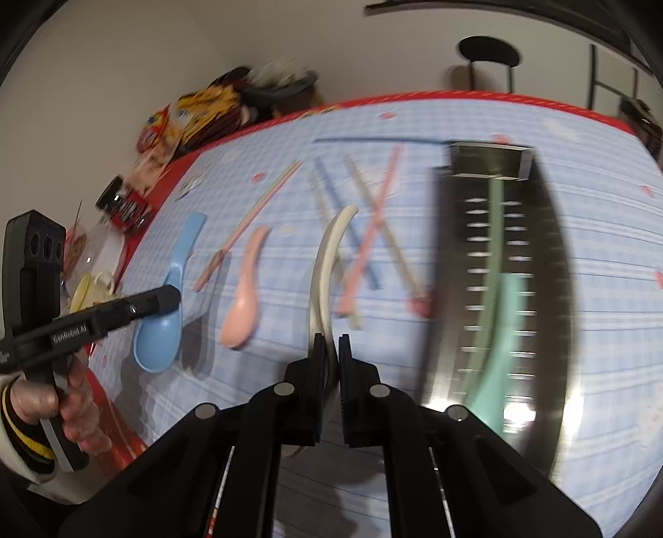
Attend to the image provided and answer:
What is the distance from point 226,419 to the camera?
2.66 inches

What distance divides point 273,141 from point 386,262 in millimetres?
352

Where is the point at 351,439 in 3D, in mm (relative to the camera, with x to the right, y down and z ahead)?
(7, 51, 68)

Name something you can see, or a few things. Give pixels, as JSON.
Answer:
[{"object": "plain off-white wall", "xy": [206, 37]}]

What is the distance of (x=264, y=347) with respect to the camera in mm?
217

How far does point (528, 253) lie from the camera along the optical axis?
0.168 metres

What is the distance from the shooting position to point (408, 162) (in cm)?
27.0

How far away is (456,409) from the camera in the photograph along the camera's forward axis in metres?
0.067

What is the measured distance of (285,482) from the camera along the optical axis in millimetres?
148

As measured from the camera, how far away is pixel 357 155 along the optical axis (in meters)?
0.310

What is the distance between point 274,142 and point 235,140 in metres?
0.174

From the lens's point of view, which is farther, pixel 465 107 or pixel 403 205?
pixel 465 107

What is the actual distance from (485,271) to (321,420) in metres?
0.172

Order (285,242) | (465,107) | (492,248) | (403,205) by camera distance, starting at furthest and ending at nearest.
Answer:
(465,107)
(285,242)
(403,205)
(492,248)

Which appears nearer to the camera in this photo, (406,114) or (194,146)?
(406,114)

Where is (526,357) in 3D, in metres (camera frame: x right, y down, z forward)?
(0.140, 0.059, 0.135)

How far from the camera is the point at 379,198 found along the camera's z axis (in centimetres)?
25.6

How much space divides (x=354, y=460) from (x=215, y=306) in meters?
0.211
